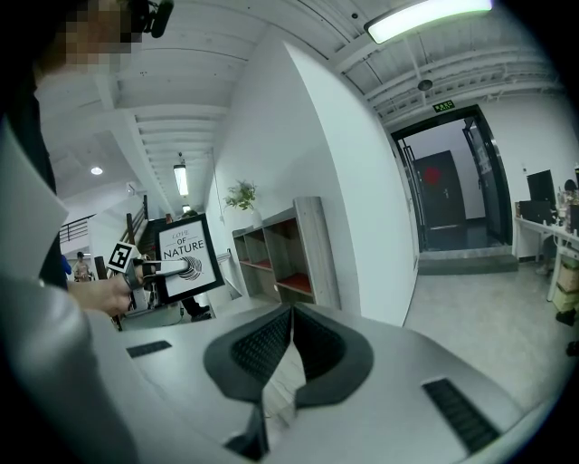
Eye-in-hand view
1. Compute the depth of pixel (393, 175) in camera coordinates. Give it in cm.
101.5 centimeters
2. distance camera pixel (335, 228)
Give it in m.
0.474 meters
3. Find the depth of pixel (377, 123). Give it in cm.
112.0 centimeters
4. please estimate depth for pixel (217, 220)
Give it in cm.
228.3 centimeters
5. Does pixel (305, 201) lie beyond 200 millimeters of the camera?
Yes
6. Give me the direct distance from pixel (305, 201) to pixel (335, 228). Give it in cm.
14.4 centimeters
